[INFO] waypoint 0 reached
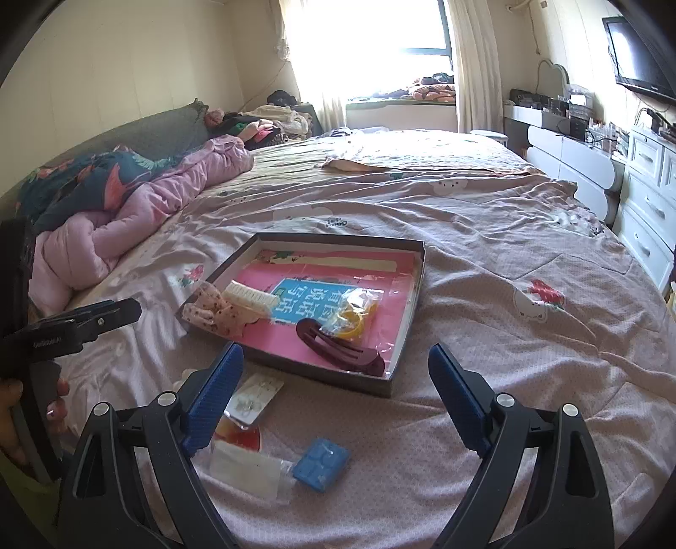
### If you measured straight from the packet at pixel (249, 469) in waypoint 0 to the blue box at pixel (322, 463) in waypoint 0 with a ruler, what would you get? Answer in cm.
Roughly 6 cm

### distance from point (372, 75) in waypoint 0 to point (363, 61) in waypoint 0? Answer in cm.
Roughly 20 cm

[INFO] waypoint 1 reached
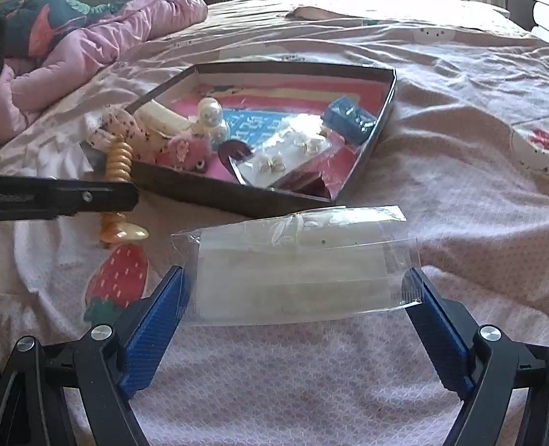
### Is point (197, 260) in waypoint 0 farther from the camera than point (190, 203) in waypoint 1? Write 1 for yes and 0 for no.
1

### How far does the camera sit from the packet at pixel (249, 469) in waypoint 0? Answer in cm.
Roughly 17 cm

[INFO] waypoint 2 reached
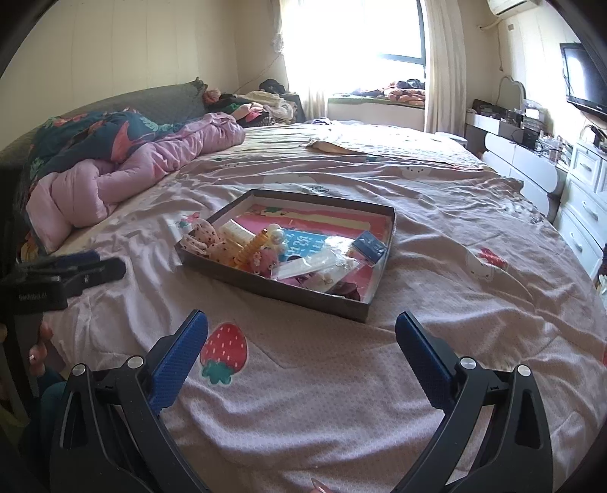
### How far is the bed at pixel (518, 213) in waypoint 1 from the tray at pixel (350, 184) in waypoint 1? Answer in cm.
Roughly 13 cm

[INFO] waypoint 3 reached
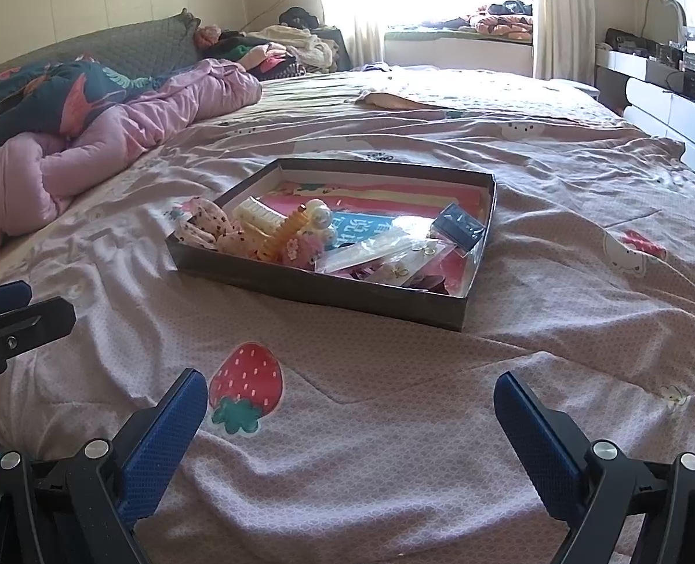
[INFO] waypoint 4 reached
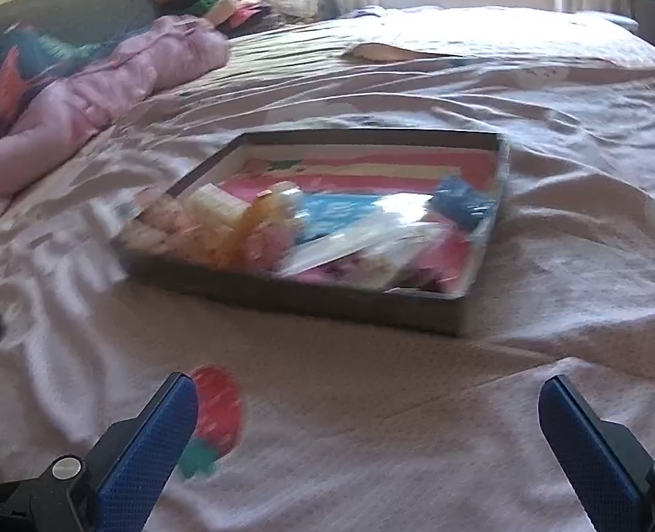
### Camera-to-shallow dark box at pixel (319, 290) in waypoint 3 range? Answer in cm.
Roughly 27 cm

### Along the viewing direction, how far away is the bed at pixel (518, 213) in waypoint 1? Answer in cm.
Roughly 16 cm

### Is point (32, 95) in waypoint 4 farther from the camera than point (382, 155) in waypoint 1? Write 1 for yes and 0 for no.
1

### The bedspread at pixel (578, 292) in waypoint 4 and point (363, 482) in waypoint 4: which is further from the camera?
The bedspread at pixel (578, 292) in waypoint 4

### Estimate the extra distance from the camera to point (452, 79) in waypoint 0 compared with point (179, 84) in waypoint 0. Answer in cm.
Roughly 38 cm

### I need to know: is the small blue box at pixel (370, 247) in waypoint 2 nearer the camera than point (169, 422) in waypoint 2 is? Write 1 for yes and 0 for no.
0

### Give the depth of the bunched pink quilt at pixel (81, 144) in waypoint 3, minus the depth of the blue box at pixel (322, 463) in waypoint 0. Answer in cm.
51 cm

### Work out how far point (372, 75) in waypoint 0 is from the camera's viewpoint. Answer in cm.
Roughly 223 cm

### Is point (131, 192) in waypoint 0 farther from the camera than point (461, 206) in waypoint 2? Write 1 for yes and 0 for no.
1

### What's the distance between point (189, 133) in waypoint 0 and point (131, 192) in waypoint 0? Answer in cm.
Roughly 135 cm

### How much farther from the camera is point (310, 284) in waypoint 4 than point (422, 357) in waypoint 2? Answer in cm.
17 cm

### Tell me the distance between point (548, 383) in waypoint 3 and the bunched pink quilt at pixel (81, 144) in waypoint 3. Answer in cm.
Roughly 102 cm

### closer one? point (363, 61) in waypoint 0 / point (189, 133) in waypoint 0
Point (189, 133) in waypoint 0

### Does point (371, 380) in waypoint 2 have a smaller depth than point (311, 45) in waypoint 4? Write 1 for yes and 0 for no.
1

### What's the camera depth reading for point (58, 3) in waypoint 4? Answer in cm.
Roughly 138 cm

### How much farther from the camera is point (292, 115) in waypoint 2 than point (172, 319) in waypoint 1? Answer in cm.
214 cm

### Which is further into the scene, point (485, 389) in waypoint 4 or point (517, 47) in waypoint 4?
Point (517, 47) in waypoint 4

